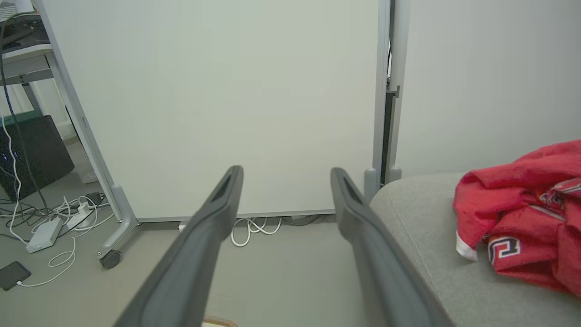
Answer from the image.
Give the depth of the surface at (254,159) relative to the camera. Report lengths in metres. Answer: About 0.767 metres.
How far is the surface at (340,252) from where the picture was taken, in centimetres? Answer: Its depth is about 74.7 centimetres.
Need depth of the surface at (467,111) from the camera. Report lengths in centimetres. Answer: Its depth is about 65.2 centimetres.
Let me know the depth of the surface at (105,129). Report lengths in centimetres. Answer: Maybe 75.6 centimetres.
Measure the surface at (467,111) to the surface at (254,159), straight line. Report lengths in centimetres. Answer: About 68.3 centimetres apart.
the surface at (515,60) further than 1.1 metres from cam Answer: no
